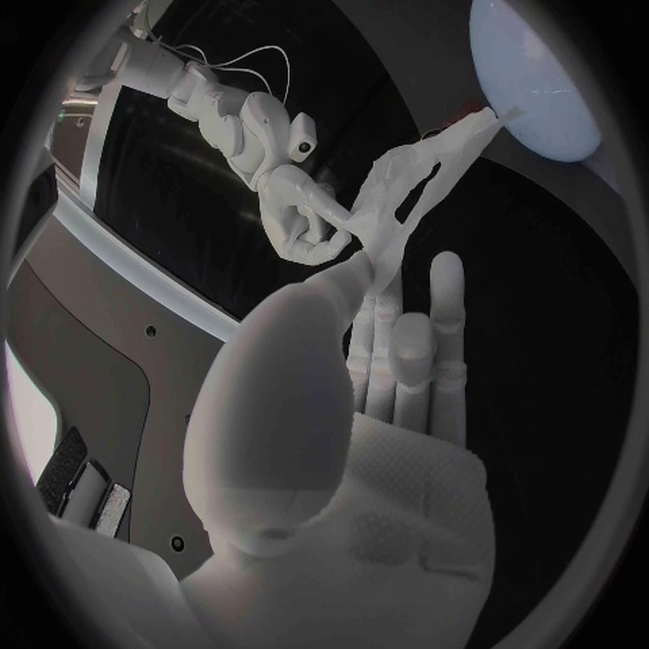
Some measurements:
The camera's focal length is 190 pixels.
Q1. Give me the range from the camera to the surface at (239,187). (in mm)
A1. 916 mm

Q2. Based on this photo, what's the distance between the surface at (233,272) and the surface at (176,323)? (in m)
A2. 0.517 m

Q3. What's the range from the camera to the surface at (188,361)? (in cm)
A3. 103.2 cm

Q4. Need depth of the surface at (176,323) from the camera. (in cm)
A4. 103.9 cm

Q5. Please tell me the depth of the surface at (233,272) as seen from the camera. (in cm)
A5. 125.0 cm

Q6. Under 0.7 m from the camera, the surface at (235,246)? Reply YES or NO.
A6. NO

